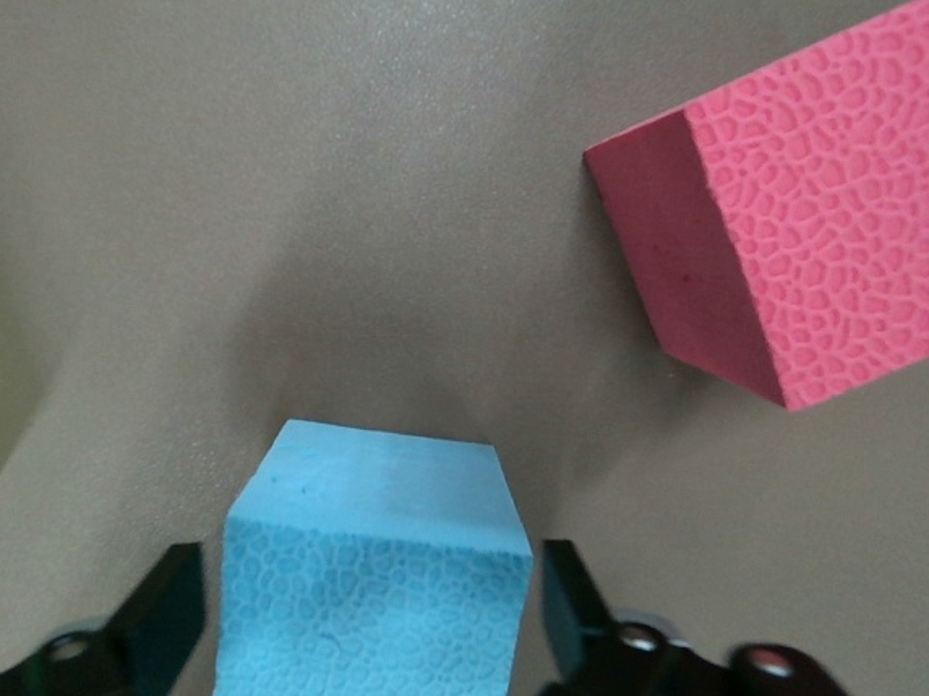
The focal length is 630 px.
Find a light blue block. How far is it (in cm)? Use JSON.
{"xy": [372, 588], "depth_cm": 11.5}
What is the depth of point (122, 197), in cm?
16.7
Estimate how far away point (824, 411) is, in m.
0.176
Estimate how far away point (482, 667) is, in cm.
11.8
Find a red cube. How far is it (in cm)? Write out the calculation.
Pixel: (774, 247)
Opposite edges: (753, 74), (881, 377)
Apparent span = sqrt((881 - 753)**2 + (377 - 74)**2) = 329 px
Physical span ~ 5.9 cm
Distance from the camera = focal length * physical span / apparent span = 630 * 5.9 / 329 = 11.3 cm
